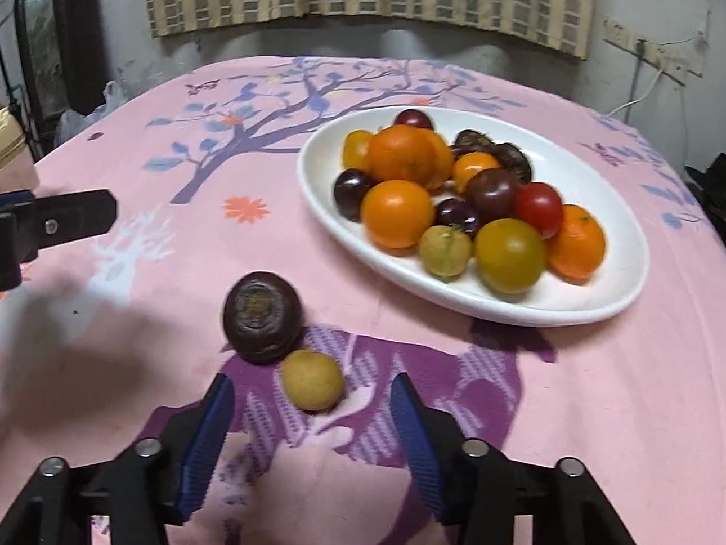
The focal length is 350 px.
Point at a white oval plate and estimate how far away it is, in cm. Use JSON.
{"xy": [553, 302], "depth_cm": 15.6}
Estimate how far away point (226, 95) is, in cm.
43.0
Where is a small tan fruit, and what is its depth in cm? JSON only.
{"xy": [309, 375], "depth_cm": 12.6}
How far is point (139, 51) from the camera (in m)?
1.074
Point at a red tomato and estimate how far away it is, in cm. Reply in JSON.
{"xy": [537, 202], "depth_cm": 14.8}
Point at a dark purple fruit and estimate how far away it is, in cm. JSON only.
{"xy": [350, 187], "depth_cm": 19.2}
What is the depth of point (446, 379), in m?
0.139
